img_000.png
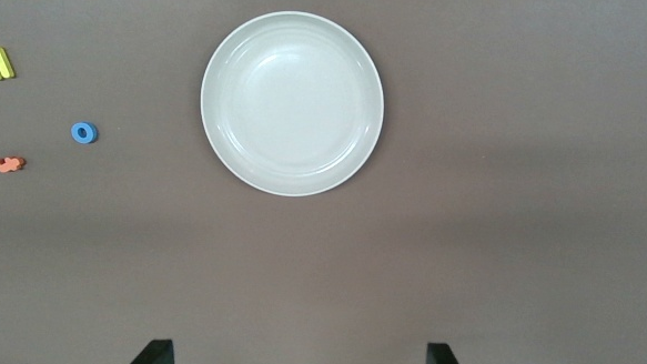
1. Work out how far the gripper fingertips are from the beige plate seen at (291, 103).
14.2in
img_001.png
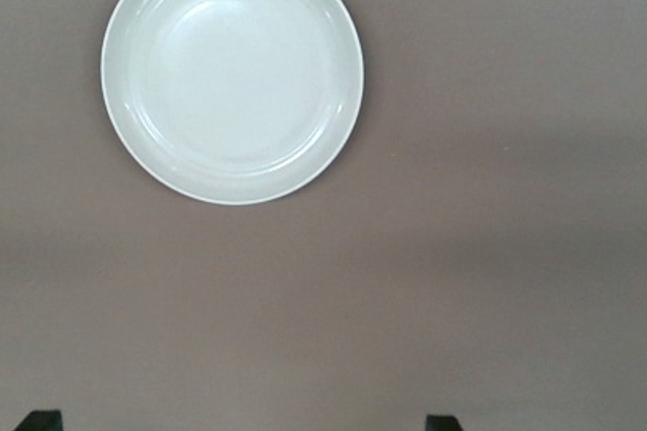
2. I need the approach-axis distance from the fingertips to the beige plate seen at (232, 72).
13.2in
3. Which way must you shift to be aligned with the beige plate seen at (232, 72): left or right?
left
